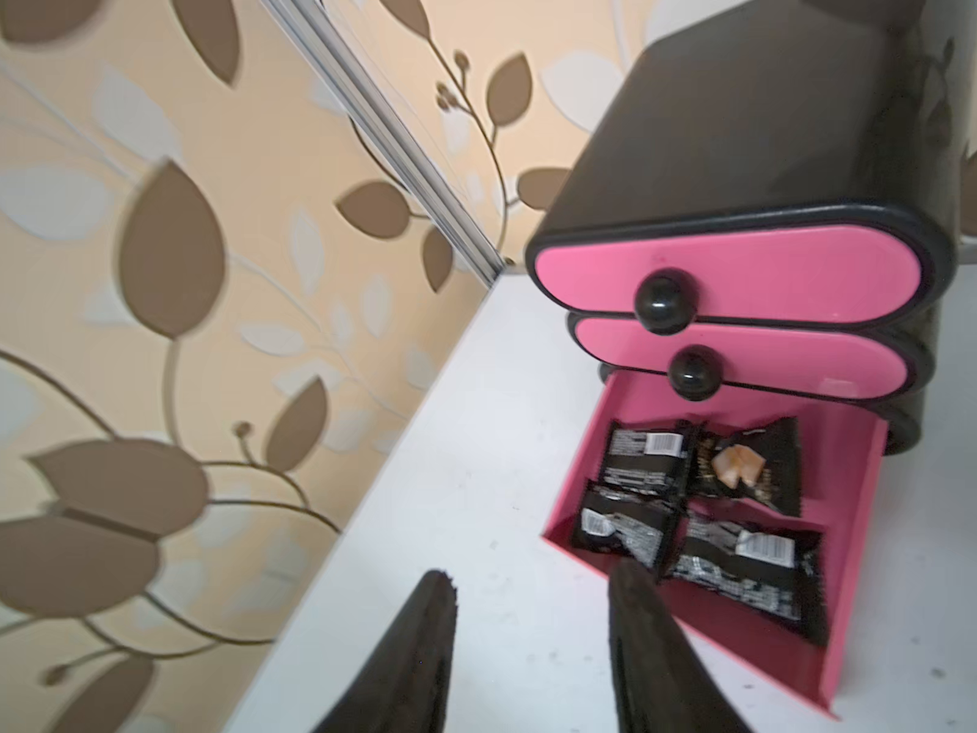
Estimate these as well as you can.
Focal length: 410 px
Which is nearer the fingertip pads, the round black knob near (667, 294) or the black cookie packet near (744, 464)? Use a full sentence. Comparing the round black knob near (667, 294) with the black cookie packet near (744, 464), the fingertips are nearer to the round black knob.
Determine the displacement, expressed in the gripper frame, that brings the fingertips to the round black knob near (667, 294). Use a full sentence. The TCP reaches the round black knob near (667, 294) after a tool-frame translation of 2.6 inches to the right, 1.1 inches up and 4.8 inches forward.
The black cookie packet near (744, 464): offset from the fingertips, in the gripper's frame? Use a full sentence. Measured from the fingertips in the end effector's frame, the black cookie packet near (744, 464) lies 5.2 inches to the right, 2.9 inches down and 5.2 inches forward.
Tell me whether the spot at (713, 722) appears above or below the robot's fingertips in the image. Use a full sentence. The spot at (713, 722) appears below the robot's fingertips in the image.
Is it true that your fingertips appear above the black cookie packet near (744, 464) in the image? No.
